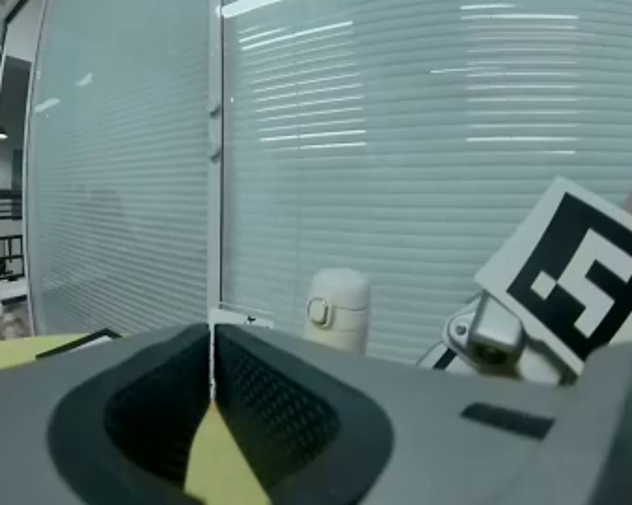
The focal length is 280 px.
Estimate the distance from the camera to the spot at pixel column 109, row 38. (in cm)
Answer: Roughly 52.2 centimeters.
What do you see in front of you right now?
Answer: Beyond my dark gripper fingers, I see a pale bottle and a tilted black-and-white marker in front of glass panels with horizontal blinds.
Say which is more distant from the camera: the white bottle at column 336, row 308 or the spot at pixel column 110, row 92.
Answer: That's the spot at pixel column 110, row 92.
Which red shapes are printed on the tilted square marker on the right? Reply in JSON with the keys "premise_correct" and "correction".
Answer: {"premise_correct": false, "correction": "The marker has no red shapes; its pattern is black and white."}
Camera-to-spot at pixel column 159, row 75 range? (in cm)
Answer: That's 51.0 centimeters.
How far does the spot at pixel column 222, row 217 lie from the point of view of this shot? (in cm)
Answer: Close to 53.9 centimeters.
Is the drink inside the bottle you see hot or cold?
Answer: Can't tell from a photo.
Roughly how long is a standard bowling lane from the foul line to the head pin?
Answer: It is about 18.3 metres, or 60 feet.
